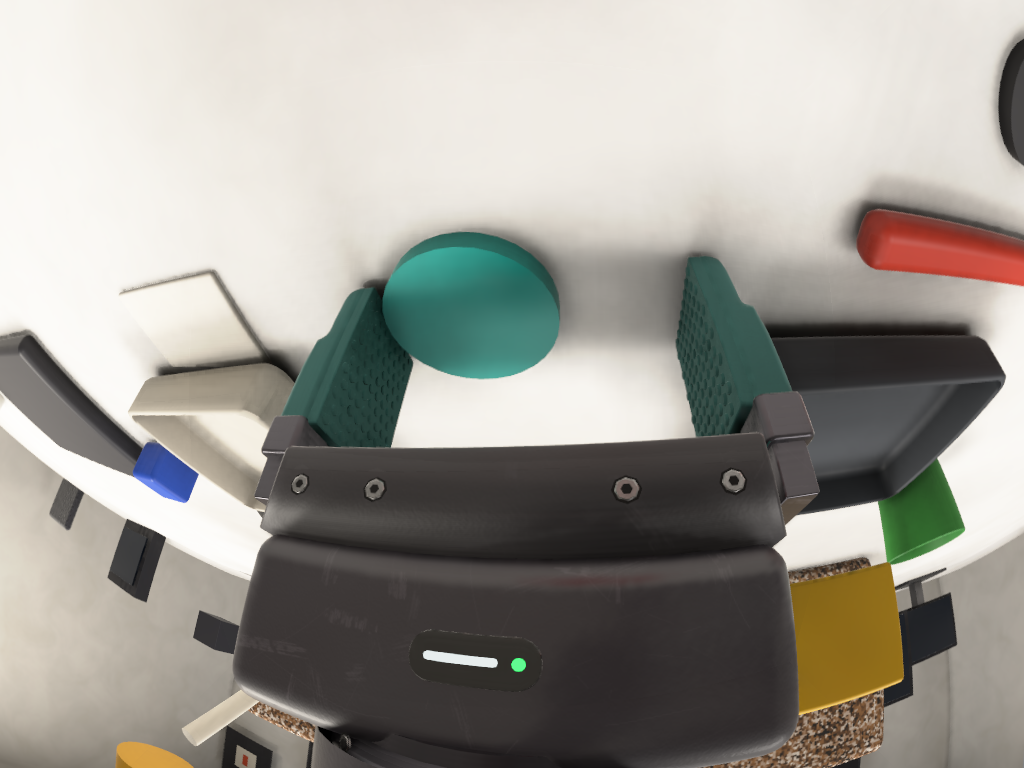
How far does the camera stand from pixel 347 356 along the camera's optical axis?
0.107m

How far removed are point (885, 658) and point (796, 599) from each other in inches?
2.79

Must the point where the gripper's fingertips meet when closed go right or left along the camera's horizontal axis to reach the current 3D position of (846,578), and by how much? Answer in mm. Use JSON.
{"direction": "right", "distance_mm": 171}

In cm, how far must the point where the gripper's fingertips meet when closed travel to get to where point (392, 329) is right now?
4.6

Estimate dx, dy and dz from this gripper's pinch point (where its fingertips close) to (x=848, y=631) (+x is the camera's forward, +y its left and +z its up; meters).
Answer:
(0.003, -0.165, -0.149)

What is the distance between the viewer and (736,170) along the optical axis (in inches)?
3.30

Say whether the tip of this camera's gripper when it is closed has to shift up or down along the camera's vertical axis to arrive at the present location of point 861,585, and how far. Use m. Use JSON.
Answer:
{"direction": "down", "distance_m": 0.130}

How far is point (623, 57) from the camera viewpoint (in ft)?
0.221

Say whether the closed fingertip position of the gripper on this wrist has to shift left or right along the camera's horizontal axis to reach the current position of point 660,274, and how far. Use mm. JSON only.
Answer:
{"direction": "right", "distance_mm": 37}

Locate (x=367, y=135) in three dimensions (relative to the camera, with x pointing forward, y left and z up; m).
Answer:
(0.087, 0.037, 0.063)

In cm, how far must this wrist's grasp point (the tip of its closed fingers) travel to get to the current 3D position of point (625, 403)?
6.2

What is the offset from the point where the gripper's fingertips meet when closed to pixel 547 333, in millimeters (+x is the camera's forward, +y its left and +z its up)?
(-2, -5, -7)

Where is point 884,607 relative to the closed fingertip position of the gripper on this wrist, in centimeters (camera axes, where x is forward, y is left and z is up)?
(0.2, -19.2, -14.2)

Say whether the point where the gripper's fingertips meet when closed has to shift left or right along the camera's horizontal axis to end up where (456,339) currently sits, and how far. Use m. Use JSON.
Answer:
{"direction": "left", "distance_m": 0.025}

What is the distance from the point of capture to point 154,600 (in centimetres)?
217.1

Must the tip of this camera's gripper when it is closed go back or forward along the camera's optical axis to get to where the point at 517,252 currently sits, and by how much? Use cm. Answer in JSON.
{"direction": "back", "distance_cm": 2.0}

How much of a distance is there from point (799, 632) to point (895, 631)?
0.065m

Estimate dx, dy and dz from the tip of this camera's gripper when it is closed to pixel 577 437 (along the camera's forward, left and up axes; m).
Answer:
(0.060, -0.024, -0.047)

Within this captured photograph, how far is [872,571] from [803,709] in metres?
0.083

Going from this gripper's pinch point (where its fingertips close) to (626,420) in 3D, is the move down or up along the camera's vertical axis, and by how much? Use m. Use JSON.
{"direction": "down", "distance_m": 0.038}
